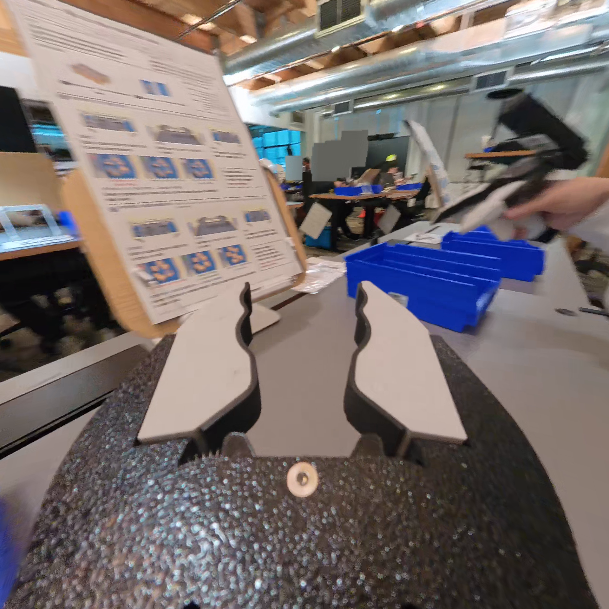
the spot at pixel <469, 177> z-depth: 4.75 m
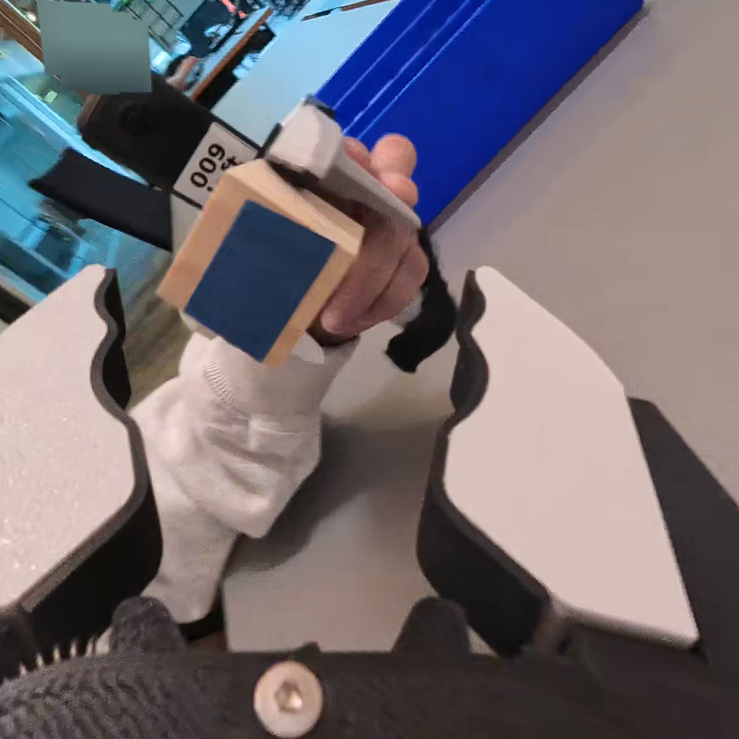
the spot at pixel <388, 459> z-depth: 0.37 m
